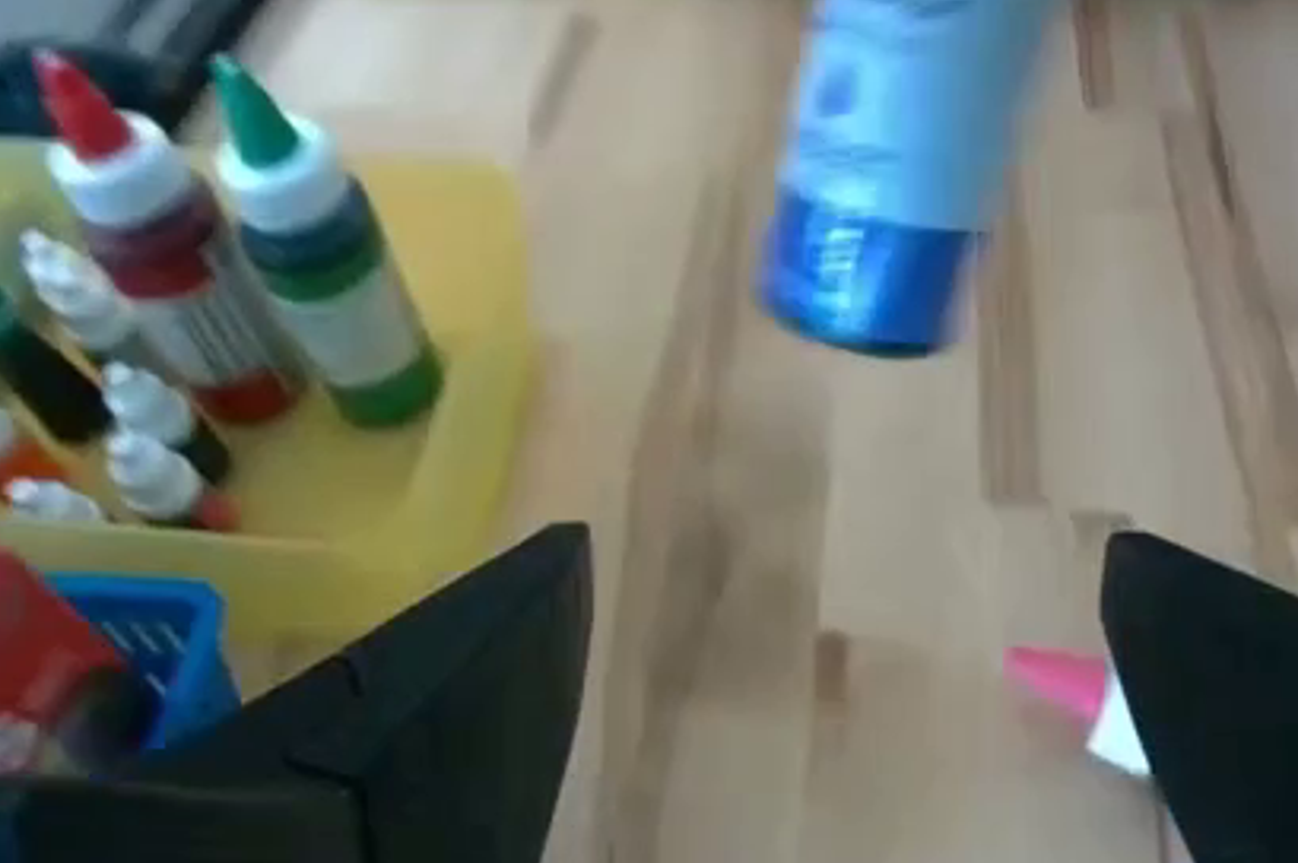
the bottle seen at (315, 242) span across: 33 mm
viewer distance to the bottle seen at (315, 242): 262 mm
